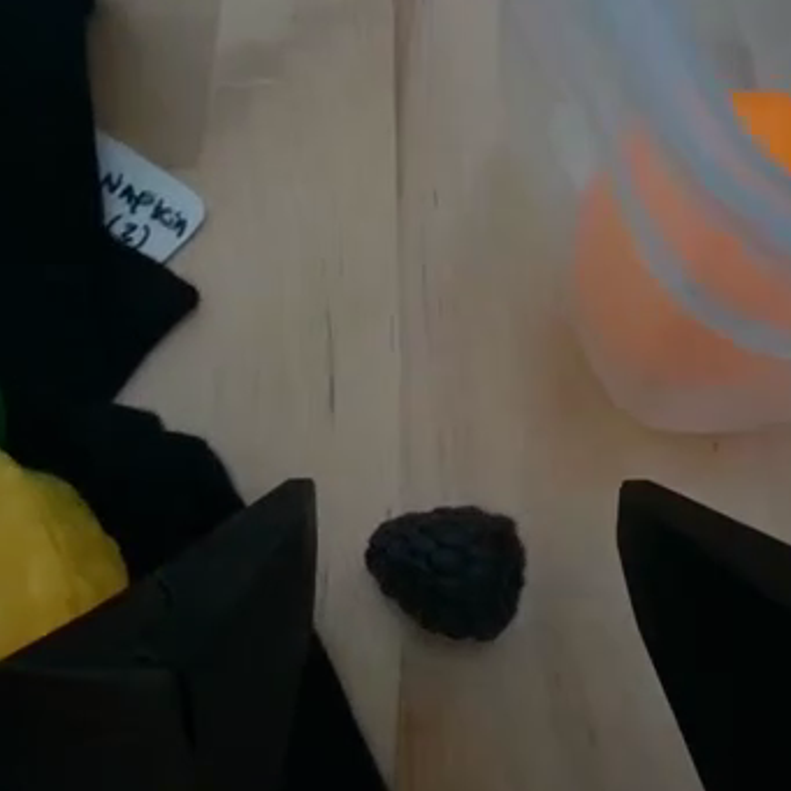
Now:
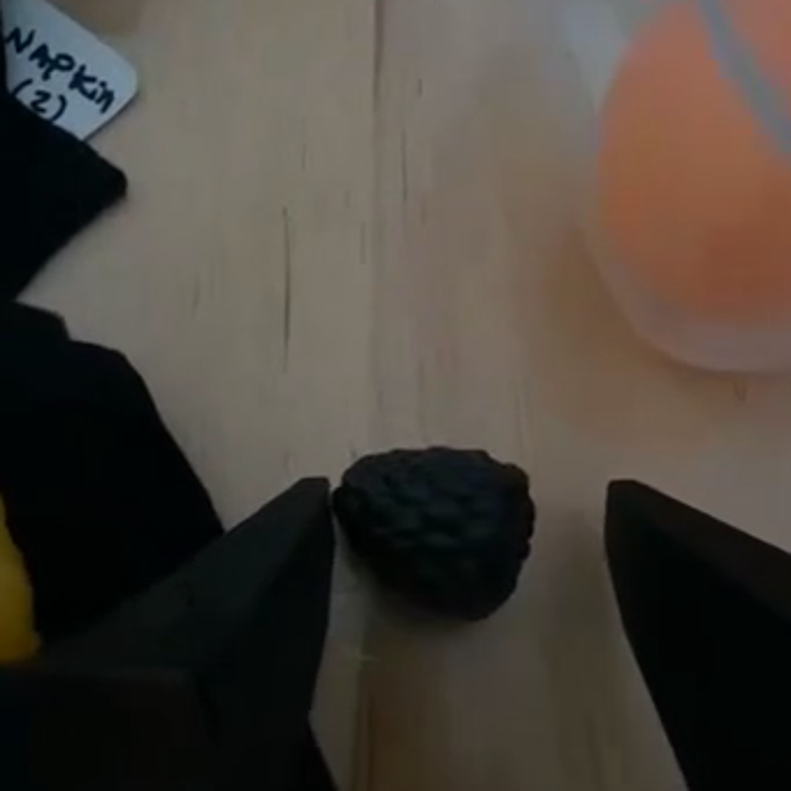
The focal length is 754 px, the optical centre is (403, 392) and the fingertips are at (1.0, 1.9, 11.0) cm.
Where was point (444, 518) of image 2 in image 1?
[446, 563]
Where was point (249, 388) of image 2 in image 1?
[304, 462]
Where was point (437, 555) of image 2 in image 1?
[445, 592]
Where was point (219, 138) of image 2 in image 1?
[270, 252]
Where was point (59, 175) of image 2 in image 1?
[146, 294]
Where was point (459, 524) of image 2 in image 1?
[459, 567]
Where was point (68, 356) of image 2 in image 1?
[162, 444]
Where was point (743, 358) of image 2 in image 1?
[710, 421]
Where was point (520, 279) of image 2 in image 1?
[522, 361]
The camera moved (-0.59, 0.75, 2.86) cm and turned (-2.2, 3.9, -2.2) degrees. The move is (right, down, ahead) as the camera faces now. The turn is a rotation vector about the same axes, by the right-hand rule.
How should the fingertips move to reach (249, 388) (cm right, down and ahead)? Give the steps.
In image 1: (304, 462)
Lens distortion: small
Corrected for the turn = (304, 462) rotated by (2.2, -3.9, 2.2) degrees = (249, 429)
Shift in y = 429 - 388 = 41 px
Pixels from centre = 429 - 392 = 37 px
Depth = (focal length * move down - pixels from centre * move ahead) / shift = (754 * 0.75 - 37 * 2.86) / 41 = (565.5 - 105.82) / 41 = 459.68 / 41 = 11.2 cm
Right of the camera = (x - centre x) * depth / focal length = (249 - 403) * 11.2 / 754 = -2.3 cm
Down from the camera = (y - centre y) * depth / focal length = (388 - 392) * 11.2 / 754 = -0.1 cm
Offset = (right, down, depth) - fingertips = (-2.3, -0.1, 11.2) - (1.0, 1.9, 11.0) = (-3.3, -2.0, 0.2) cm
If I closed now, would that point be between the fingertips? maybe
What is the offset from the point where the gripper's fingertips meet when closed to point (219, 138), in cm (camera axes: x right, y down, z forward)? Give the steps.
In image 1: (270, 252)
Lens distortion: small
Corrected for the turn = (270, 252) rotated by (2.2, -3.9, 2.2) degrees = (221, 213)
Shift in y = 213 - 138 = 75 px
Pixels from centre = 213 - 392 = -179 px
Depth = (focal length * move down - pixels from centre * move ahead) / shift = (754 * 0.75 - (-179) * 2.86) / 75 = (565.5 - (-511.94)) / 75 = 1077.44 / 75 = 14.4 cm
Right of the camera = (x - centre x) * depth / focal length = (219 - 403) * 14.4 / 754 = -3.5 cm
Down from the camera = (y - centre y) * depth / focal length = (138 - 392) * 14.4 / 754 = -4.9 cm
Offset = (right, down, depth) - fingertips = (-3.5, -4.9, 14.4) - (1.0, 1.9, 11.0) = (-4.5, -6.8, 3.4) cm
If I closed now, would that point be between the fingertips? no
